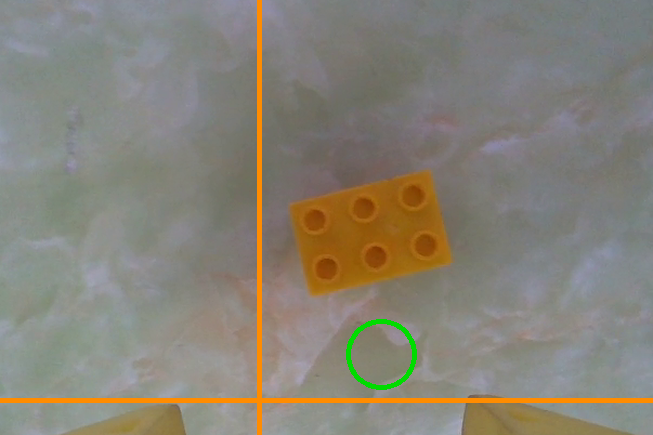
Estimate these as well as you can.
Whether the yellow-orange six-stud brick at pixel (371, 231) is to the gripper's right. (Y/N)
Y.

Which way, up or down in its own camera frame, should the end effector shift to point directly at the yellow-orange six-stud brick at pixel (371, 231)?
up

